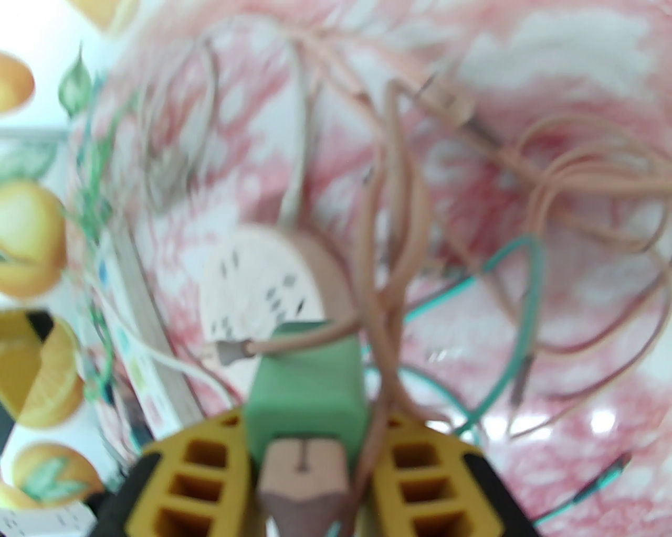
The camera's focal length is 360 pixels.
(1) Tell me the distance from the viewpoint to the spot at <58, 75>. Answer in centimetres. Round it.
Solution: 43 centimeters or so.
(2) What distance separates the spot at <281, 401> from the camera? Answer in centimetres. Round it.
Solution: Maybe 6 centimeters.
(3) In this photo, does the spot at <260, 43> lie less than 33 centimeters from the point the shot was taken from? True or false?
Solution: true
(4) How far back from the lens is the spot at <530, 496>? Answer in centimetres. Round it.
Solution: Roughly 12 centimeters.
(5) how far away is the spot at <514, 410> from the camera in this shot
Answer in centimetres. Round it.
Solution: Its depth is about 13 centimeters.
(6) Which lies at a shorter distance from the camera: the spot at <547, 412> or the spot at <169, 268>?
Solution: The spot at <547, 412> is nearer.
(7) Give me the direct distance from the spot at <169, 268> to the spot at <58, 75>. Answer in centimetres. Round it.
Solution: That's roughly 50 centimeters.
